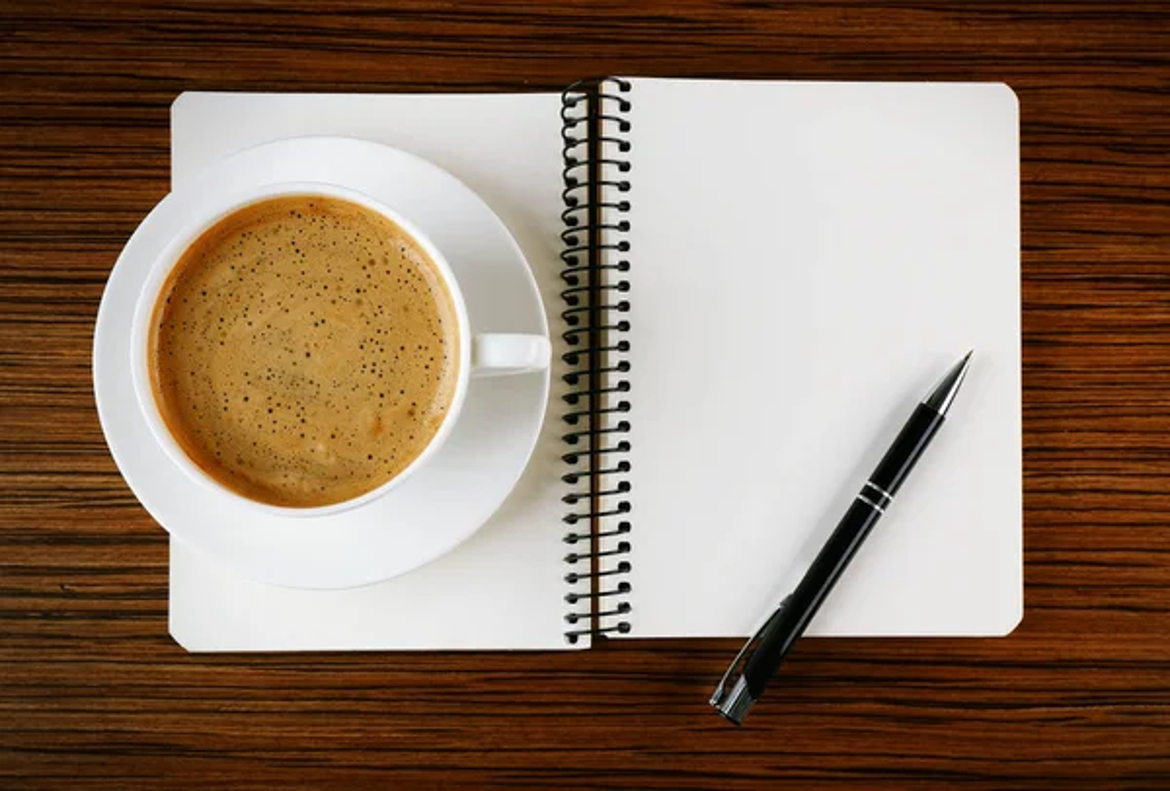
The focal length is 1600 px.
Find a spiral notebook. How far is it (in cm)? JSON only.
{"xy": [702, 359], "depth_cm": 52.7}
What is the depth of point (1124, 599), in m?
0.540
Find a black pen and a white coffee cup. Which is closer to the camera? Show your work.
Black pen: pixel (835, 552), depth ≈ 51.8 cm
White coffee cup: pixel (470, 345), depth ≈ 46.0 cm
Depths: 46.0 < 51.8
Closer to the camera: white coffee cup
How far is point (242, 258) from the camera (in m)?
0.482
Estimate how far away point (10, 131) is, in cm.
53.1
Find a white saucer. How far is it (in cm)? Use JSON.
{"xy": [429, 488], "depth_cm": 49.7}
